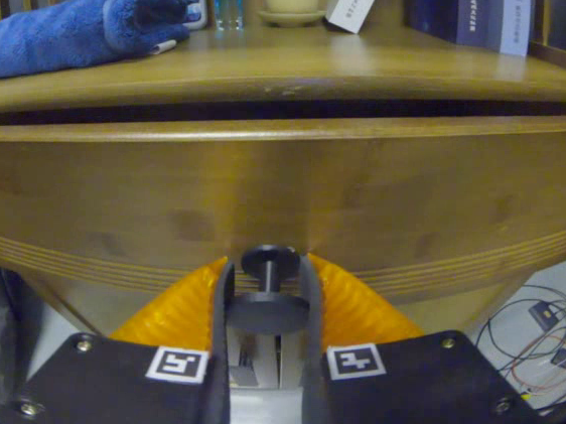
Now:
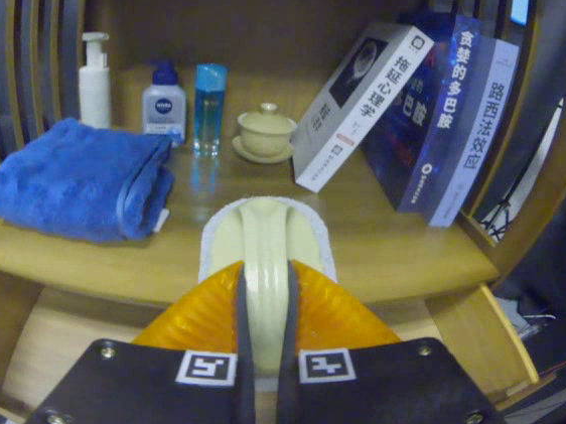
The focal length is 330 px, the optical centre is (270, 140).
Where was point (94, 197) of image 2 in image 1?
[84, 5]
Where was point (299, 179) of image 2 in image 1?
[332, 19]
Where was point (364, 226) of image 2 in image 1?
[416, 45]
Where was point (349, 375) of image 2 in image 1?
on the gripper
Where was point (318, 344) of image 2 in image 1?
on the gripper
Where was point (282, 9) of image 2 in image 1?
out of view
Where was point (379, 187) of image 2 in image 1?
[431, 37]
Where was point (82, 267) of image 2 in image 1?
[54, 85]
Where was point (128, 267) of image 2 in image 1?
[109, 75]
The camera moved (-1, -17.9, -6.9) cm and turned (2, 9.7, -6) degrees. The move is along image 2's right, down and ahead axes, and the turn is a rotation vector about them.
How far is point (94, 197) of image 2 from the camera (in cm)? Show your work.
In image 1: (84, 5)
Lens distortion: too large to triangulate
Depth: about 24.5 cm
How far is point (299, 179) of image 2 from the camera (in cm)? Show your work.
In image 1: (332, 19)
Lens distortion: too large to triangulate
Depth: about 39.3 cm
